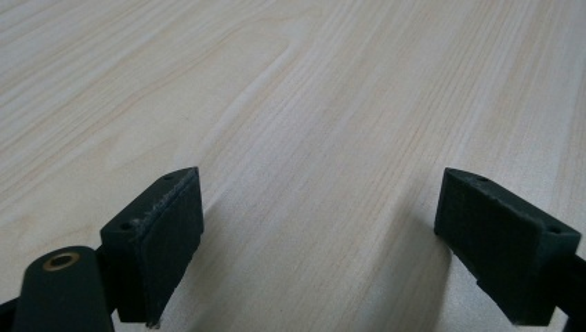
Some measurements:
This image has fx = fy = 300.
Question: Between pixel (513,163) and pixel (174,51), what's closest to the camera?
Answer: Pixel (513,163)

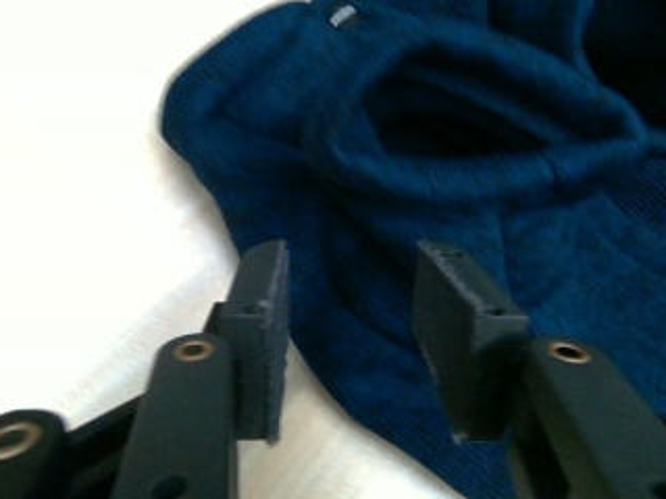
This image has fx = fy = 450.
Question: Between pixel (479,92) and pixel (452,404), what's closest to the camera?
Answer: Pixel (452,404)

